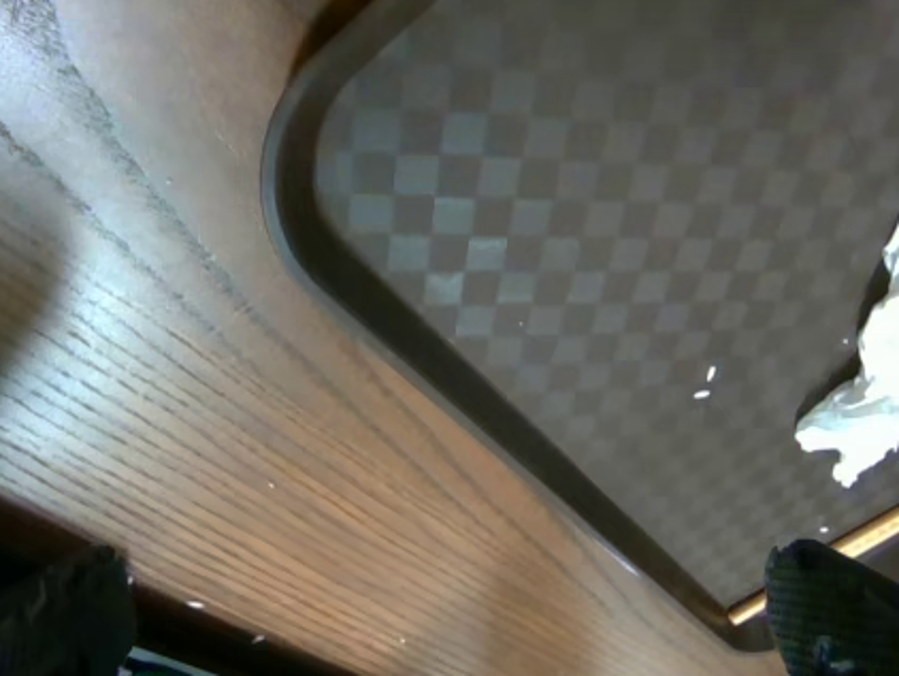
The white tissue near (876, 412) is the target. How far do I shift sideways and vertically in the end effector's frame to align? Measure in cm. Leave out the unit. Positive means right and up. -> 18.2, -8.3
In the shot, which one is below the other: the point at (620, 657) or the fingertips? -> the point at (620, 657)
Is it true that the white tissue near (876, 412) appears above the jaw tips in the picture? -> yes
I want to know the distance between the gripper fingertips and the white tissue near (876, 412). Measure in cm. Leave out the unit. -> 26.6
